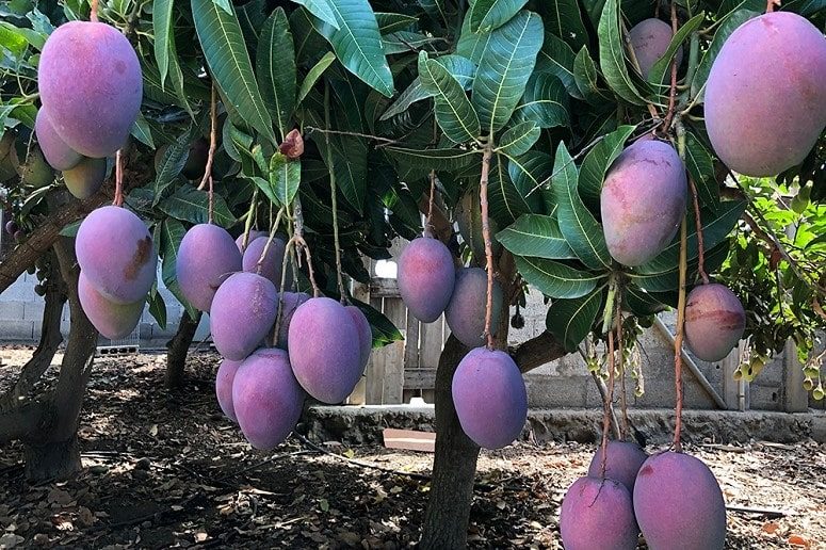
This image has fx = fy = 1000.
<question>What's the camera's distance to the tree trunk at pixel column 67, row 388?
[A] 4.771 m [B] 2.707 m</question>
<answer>A</answer>
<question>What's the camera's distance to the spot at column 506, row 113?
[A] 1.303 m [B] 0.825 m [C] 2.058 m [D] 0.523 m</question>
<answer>C</answer>
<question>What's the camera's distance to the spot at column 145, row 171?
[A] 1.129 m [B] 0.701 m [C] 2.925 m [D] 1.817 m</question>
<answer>C</answer>
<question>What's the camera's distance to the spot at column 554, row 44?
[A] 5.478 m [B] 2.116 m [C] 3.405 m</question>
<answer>B</answer>
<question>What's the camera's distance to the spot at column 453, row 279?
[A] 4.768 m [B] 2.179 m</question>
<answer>B</answer>
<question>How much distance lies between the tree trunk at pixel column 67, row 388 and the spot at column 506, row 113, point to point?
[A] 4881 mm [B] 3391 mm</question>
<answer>B</answer>
